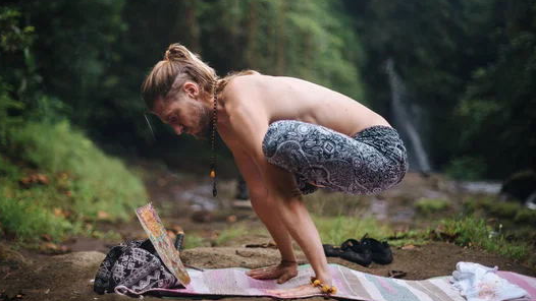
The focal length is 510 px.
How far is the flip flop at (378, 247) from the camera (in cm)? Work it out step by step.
Opposite edges: (367, 233), (387, 264)
Physical size ≈ 23.4 cm
Size in the image = √((387 − 367)² + (264 − 233)²) = 37 px
Depth = focal length × physical size / size in the image = 510 × 23.4 / 37 = 322.5 cm
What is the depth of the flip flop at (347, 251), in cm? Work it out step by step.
Opposite edges: (323, 245), (372, 258)
Physical size ≈ 31.9 cm
Size in the image = √((372 − 323)² + (258 − 245)²) = 51 px
Depth = focal length × physical size / size in the image = 510 × 31.9 / 51 = 319.0 cm
